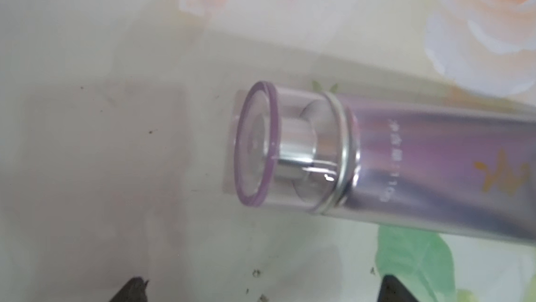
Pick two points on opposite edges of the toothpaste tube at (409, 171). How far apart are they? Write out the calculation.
Actual size ≈ 3.7 cm
Edge pixels: (402, 224), (419, 105)
Size in the image = sqrt((419 - 402)^2 + (224 - 105)^2) = 120 px
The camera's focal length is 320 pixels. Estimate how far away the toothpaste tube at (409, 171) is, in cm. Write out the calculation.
Depth = focal length * actual size / size in the image = 320 * 3.7 / 120 = 9.9 cm
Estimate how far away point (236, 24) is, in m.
0.103
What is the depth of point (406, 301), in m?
0.082
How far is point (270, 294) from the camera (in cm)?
10.9
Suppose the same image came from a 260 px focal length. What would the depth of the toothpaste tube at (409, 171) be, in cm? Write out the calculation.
Depth = focal length * actual size / size in the image = 260 * 3.7 / 120 = 8.0 cm
